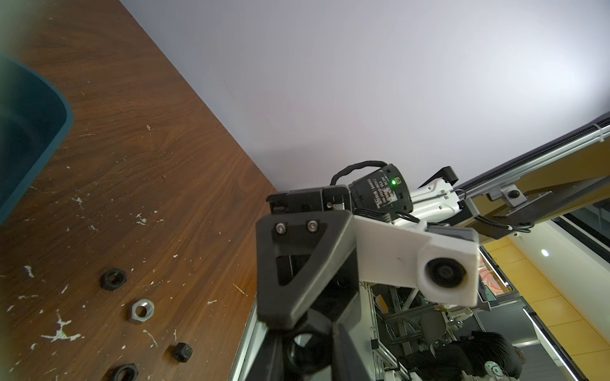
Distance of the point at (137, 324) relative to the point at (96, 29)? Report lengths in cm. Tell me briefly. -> About 51.0 cm, straight-line.
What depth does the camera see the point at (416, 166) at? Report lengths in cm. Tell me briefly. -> Roughly 61.0 cm from the viewpoint.
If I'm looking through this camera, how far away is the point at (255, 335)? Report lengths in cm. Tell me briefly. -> It's roughly 38.3 cm from the lens.
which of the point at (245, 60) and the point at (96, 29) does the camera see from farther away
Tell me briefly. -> The point at (245, 60) lies farther out.
